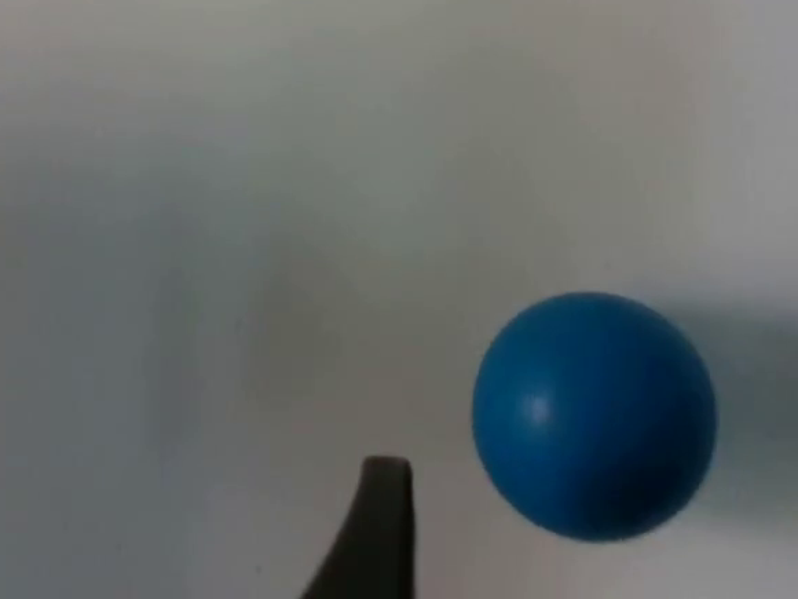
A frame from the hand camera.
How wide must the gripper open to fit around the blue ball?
Around 4.4 cm across.
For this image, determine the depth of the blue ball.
Somewhere near 14.6 cm.
